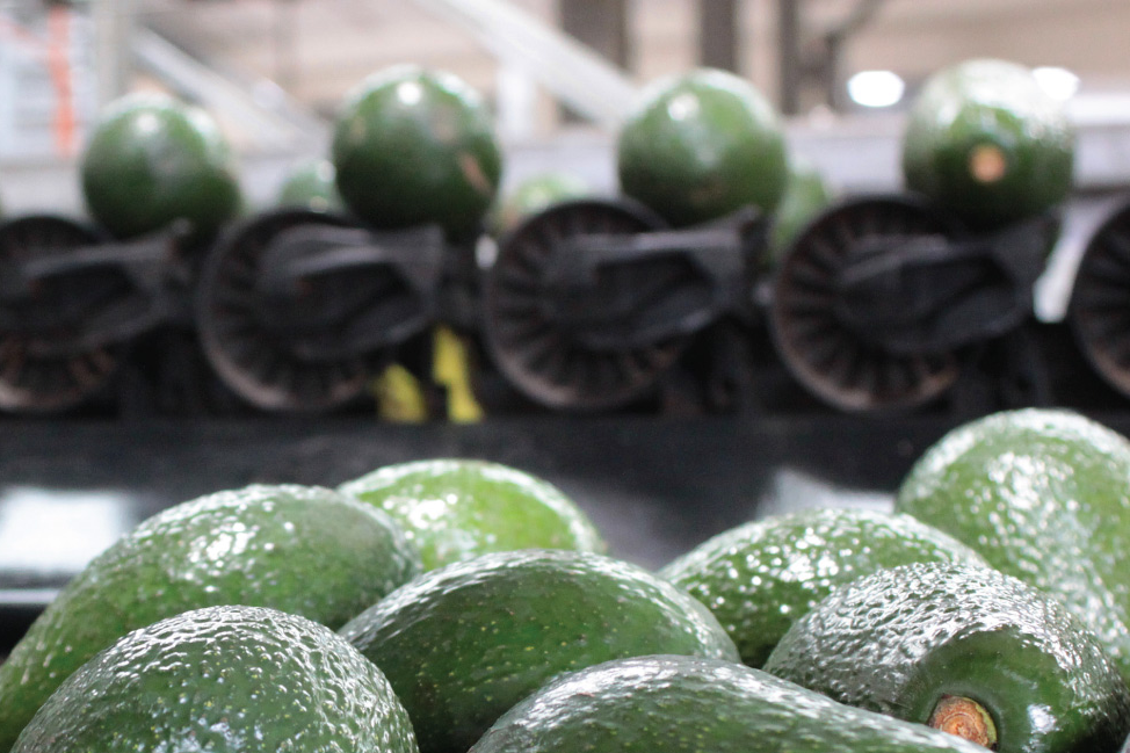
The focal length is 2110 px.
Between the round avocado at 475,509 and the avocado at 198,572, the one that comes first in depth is the avocado.
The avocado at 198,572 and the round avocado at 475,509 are 10.4cm apart.
